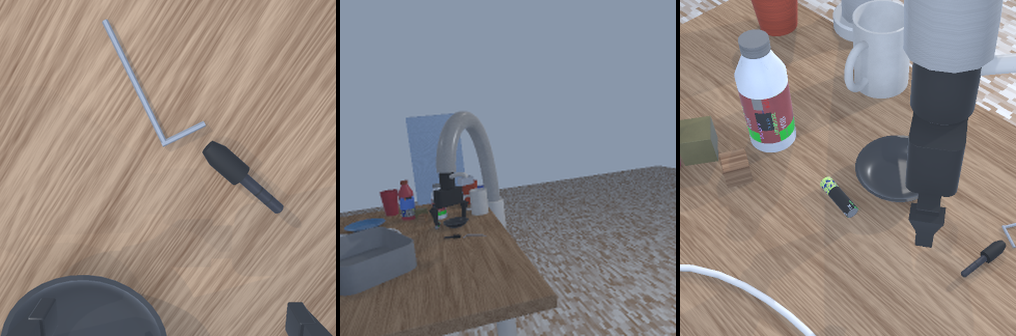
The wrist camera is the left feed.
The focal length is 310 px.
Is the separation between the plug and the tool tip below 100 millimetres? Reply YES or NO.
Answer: YES
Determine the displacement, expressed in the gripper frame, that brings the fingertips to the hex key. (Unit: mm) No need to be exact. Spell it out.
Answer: Left fifteen millimetres, up one hundred millimetres, forward thirty-seven millimetres
